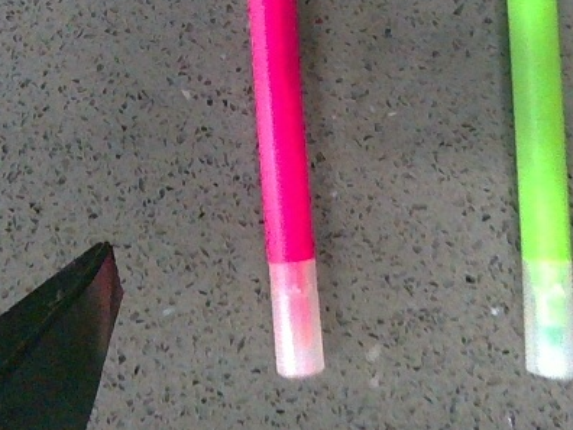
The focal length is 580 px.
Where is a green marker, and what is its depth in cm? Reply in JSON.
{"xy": [536, 89], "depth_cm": 17.7}
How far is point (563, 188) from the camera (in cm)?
17.4
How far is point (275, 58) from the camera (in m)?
0.184
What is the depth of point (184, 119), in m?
0.195
